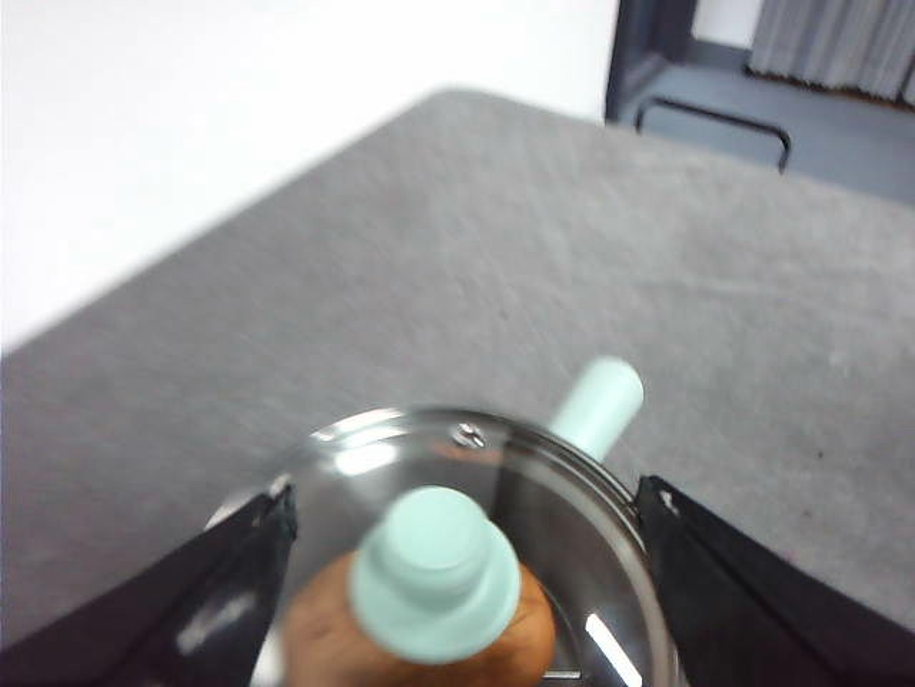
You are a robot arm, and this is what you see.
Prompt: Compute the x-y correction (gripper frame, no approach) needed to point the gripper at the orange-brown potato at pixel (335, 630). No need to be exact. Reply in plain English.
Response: The alignment correction needed for the orange-brown potato at pixel (335, 630) in the end effector's frame is 4 centimeters left and 9 centimeters down.

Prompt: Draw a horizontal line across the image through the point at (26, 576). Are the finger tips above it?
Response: Yes.

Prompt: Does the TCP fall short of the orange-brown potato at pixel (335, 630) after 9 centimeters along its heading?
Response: No

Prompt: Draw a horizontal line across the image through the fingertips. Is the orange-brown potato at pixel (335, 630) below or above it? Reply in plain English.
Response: In the image, the orange-brown potato at pixel (335, 630) is below the fingertips.

